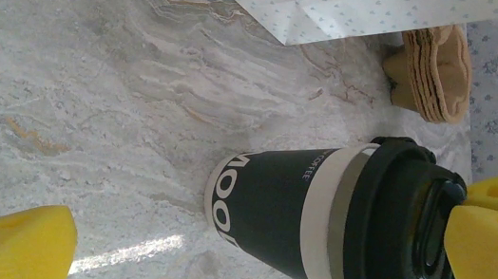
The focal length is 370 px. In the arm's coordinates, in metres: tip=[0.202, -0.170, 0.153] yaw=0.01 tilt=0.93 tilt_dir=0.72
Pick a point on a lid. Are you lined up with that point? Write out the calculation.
Lid: at (405, 197)
Going straight down, the gripper lands at: (65, 174)
Gap right in the picture ~ 0.090 m
Gap up in the picture ~ -0.005 m
Picture right, in the arm's axes = (cos(yaw), sin(yaw)) = (cos(0.01), sin(0.01)) = (1.000, 0.010)
Picture up, in the arm's axes = (-sin(yaw), cos(yaw)) = (-0.010, 1.000)
Move = gap right * picture right + gap up * picture up = 0.090 * (1.000, 0.010) + (-0.005) * (-0.010, 1.000) = (0.090, -0.004) m
Target = tip + move = (0.202, -0.170) + (0.090, -0.004) = (0.292, -0.174) m
Distance to move = sqrt(0.090**2 + (-0.004)**2) = 0.090 m
Lined up (within 0.02 m)? 0.090 >= 0.02, so no
